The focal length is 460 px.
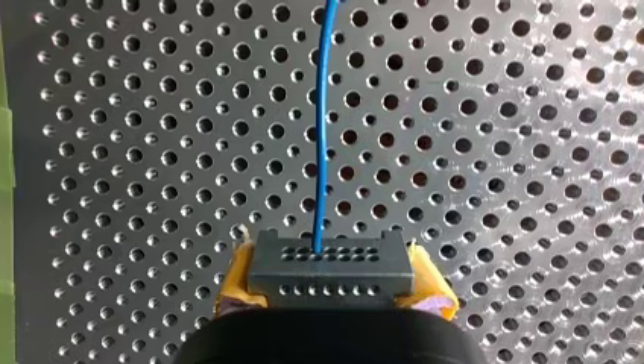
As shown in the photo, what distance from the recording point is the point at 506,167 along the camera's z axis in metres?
0.245

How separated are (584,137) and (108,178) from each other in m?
0.261

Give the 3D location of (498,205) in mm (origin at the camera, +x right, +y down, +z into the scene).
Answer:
(95, 6, 250)

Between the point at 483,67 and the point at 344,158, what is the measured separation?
85 mm

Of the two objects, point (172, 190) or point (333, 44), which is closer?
point (333, 44)

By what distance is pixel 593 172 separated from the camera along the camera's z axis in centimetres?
24.5

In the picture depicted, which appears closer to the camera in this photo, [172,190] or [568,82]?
[568,82]

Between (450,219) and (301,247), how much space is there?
0.161 m

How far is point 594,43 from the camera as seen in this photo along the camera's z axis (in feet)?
0.747

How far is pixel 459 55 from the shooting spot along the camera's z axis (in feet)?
0.767

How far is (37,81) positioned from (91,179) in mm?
61

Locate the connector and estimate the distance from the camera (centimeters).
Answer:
(331, 266), 11.1 centimeters

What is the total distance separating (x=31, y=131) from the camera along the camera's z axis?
0.859 ft

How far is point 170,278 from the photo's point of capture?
0.275m

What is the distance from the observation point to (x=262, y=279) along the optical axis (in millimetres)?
109

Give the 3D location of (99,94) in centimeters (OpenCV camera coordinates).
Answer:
(-12.4, -5.5, 25.4)

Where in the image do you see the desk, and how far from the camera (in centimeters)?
[532, 155], 24.2 centimeters

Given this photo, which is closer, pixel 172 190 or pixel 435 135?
pixel 435 135

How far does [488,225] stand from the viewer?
256mm
